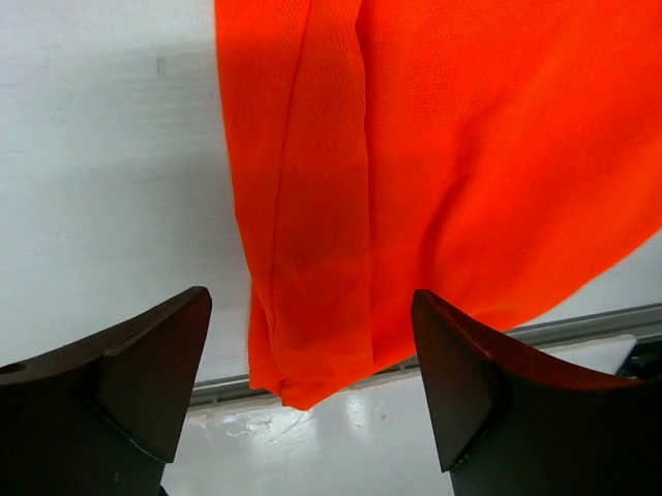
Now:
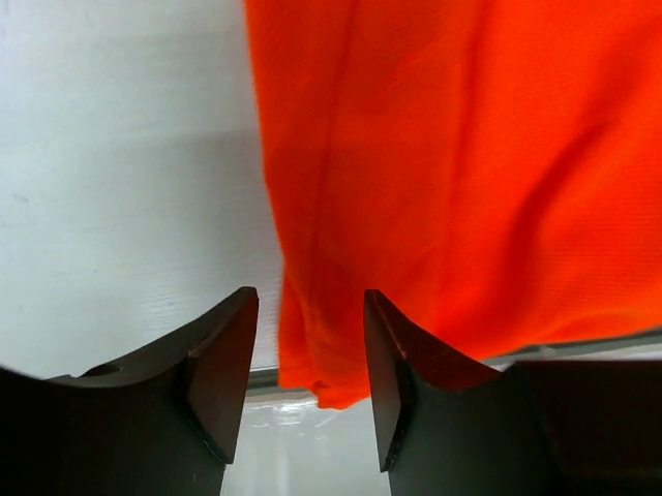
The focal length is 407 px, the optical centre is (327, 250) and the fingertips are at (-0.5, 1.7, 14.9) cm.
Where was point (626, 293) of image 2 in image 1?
[503, 293]
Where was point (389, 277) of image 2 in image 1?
[334, 288]
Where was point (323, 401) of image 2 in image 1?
[287, 399]
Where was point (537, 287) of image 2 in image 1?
[444, 291]
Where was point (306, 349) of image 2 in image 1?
[271, 351]
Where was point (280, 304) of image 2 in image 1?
[249, 314]
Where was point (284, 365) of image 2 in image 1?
[253, 368]
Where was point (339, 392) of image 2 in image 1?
[302, 388]
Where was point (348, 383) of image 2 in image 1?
[309, 380]
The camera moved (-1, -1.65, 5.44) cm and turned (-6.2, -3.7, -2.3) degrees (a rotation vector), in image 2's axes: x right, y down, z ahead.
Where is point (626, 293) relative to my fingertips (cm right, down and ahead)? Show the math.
Match in image 1: (503, 293)
Lens distortion: small
With the camera's turn undone = (503, 293) rotated by (6.2, 3.7, 2.3) degrees = (533, 257)
Parallax in x = 533 - 626 = -93 px
Pixels from centre = 533 - 327 = 206 px
Depth = (focal length * move right - pixels from centre * move ahead) / parallax = (407 * (-1) - 206 * 5.44) / (-93) = (-407 - 1120.64) / (-93) = -1527.64 / (-93) = 16.4 cm
Right of the camera = (x - centre x) * depth / focal length = (626 - 327) * 16.4 / 407 = 12.0 cm
Down from the camera = (y - centre y) * depth / focal length = (293 - 250) * 16.4 / 407 = 1.7 cm
Offset = (right, down, depth) - fingertips = (12.0, 1.7, 16.4) - (-0.5, 1.7, 14.9) = (12.5, 0.0, 1.5) cm
Between the fingers? no
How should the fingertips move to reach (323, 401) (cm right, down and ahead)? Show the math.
Match in image 1: (287, 399)
Lens distortion: small
With the camera's turn undone = (287, 399) rotated by (6.2, 3.7, 2.3) degrees = (309, 349)
Parallax in y = 349 - 401 = -52 px
Pixels from centre = 349 - 250 = 99 px
Depth = (focal length * move down - pixels from centre * move ahead) / parallax = (407 * (-1.65) - 99 * 5.44) / (-52) = (-671.55 - 538.56) / (-52) = -1210.11 / (-52) = 23.3 cm
Right of the camera = (x - centre x) * depth / focal length = (323 - 327) * 23.3 / 407 = -0.2 cm
Down from the camera = (y - centre y) * depth / focal length = (401 - 250) * 23.3 / 407 = 8.6 cm
Offset = (right, down, depth) - fingertips = (-0.2, 8.6, 23.3) - (-0.5, 1.7, 14.9) = (0.3, 6.9, 8.4) cm
Between the fingers? no
